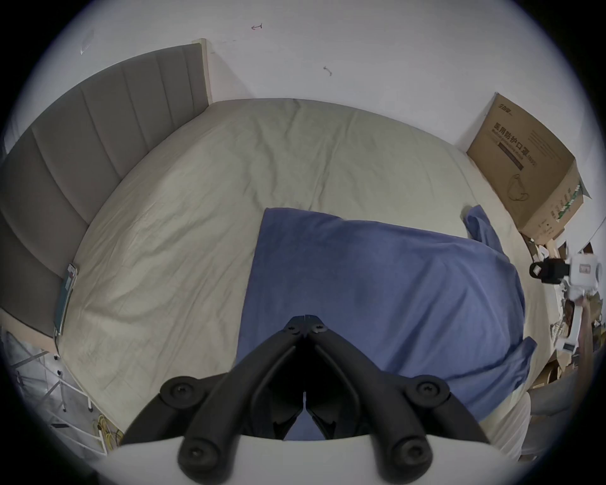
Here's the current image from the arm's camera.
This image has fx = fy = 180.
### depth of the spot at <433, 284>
22.9 cm.

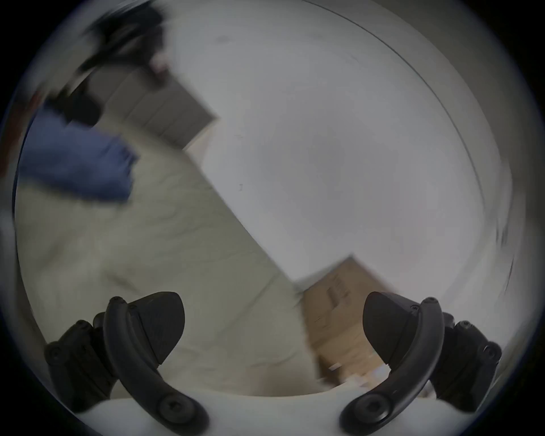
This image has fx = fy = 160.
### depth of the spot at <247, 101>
105.0 cm.

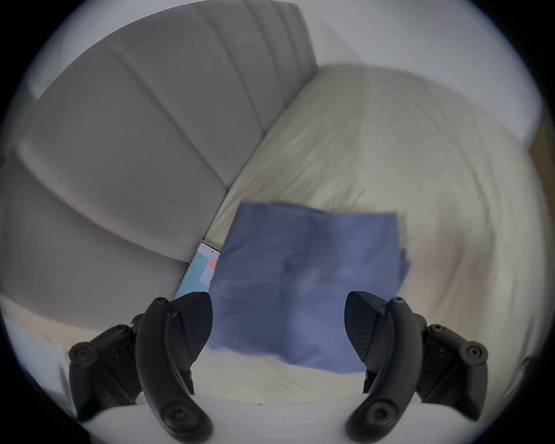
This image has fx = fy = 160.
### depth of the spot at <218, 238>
27.7 cm.

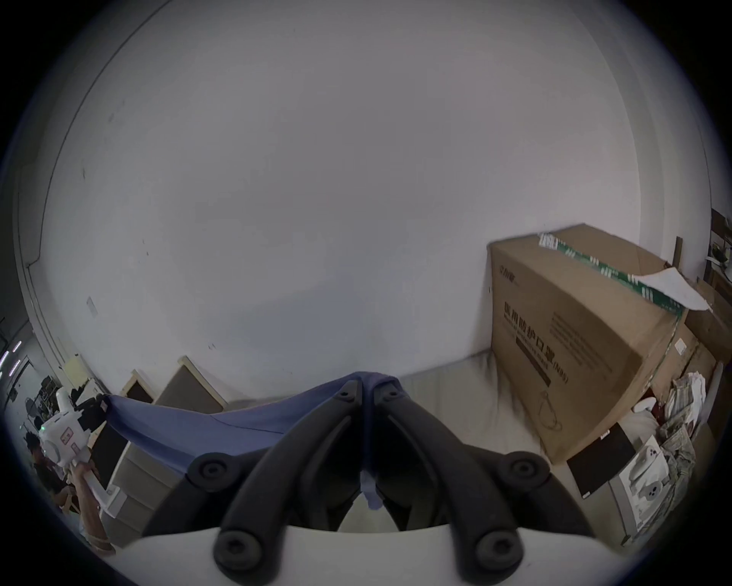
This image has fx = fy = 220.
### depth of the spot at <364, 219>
63.3 cm.

